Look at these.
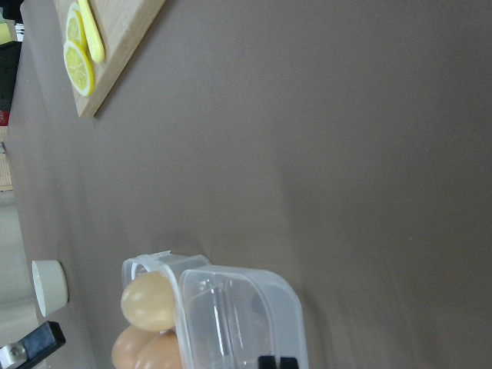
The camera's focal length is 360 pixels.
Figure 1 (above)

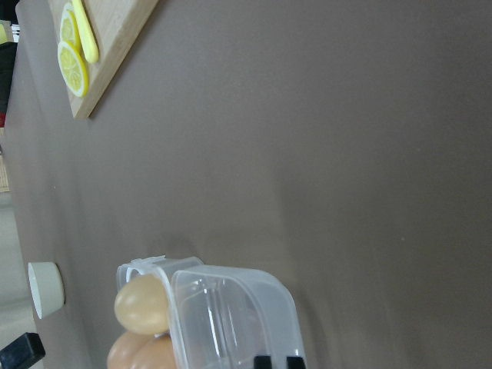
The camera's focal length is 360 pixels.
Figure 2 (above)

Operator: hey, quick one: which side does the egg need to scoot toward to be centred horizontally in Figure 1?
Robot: right
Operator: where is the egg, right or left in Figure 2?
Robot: left
